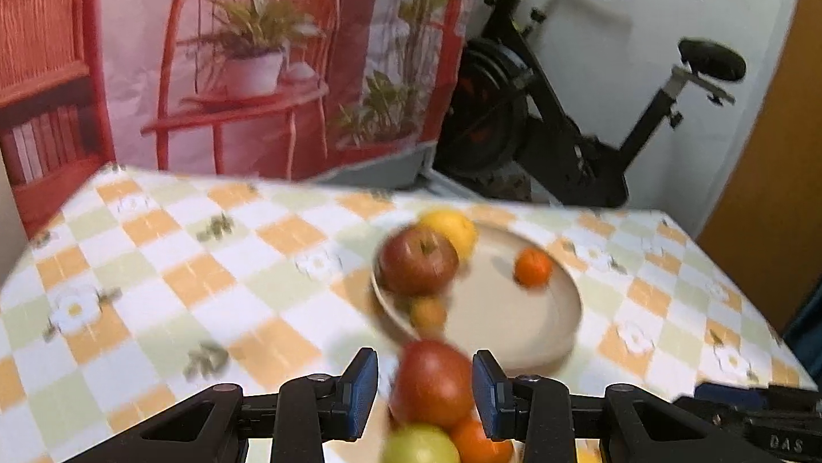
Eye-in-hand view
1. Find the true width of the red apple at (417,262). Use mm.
67 millimetres
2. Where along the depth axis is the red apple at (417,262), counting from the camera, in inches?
13.4 inches
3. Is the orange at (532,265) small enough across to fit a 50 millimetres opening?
yes
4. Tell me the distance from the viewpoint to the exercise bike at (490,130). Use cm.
139.2 centimetres
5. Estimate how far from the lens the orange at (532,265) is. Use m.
0.408 metres
